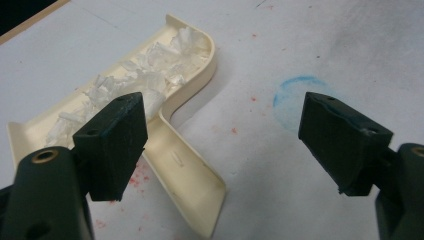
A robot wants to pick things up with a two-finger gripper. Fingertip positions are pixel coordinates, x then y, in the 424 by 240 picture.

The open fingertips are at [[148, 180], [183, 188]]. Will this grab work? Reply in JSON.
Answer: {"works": false, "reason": "slips"}

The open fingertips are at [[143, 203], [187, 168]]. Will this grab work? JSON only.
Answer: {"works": true}

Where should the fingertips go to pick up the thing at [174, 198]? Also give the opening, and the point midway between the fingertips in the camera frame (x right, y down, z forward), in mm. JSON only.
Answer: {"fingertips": [[149, 198], [180, 170]], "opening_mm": 25, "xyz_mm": [-28, 40, 135]}

